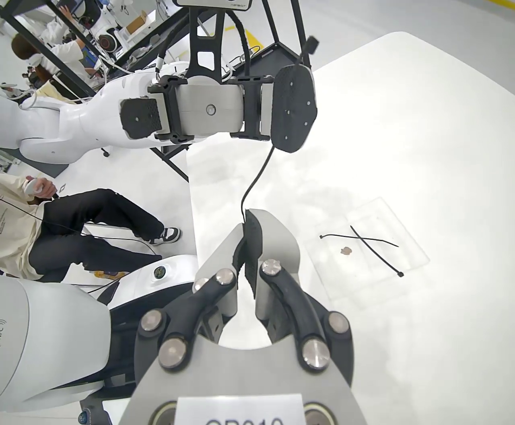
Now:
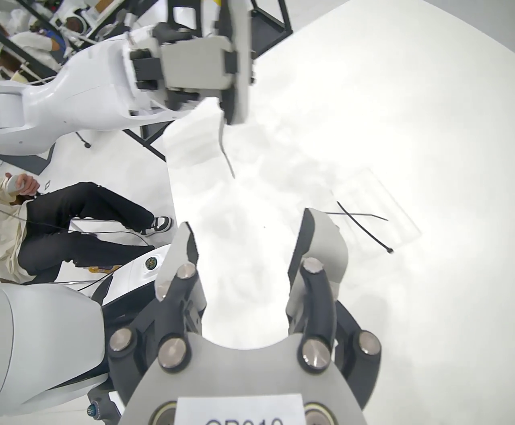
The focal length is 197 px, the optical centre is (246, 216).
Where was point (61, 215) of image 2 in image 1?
[77, 218]
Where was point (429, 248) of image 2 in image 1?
[436, 276]
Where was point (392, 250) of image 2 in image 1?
[402, 274]
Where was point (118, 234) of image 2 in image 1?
[128, 241]
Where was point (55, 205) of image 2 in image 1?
[72, 208]
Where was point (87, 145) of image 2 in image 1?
[105, 154]
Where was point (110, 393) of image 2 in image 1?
[104, 402]
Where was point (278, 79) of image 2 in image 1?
hidden
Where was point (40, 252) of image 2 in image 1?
[52, 252]
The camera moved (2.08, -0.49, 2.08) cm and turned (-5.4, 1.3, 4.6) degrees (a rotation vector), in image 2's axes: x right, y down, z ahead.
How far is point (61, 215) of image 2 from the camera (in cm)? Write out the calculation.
In image 1: (77, 218)
Lens distortion: small
Corrected for the turn = (77, 218) rotated by (5.4, -1.3, -4.6) degrees = (69, 213)
Disparity in x = 69 − 61 = 8 px, too small to triangulate
Depth by eye ≈ 86.1 cm
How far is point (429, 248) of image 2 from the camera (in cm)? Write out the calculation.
In image 1: (436, 276)
Lens distortion: too large to triangulate
Depth by eye ≈ 20.5 cm
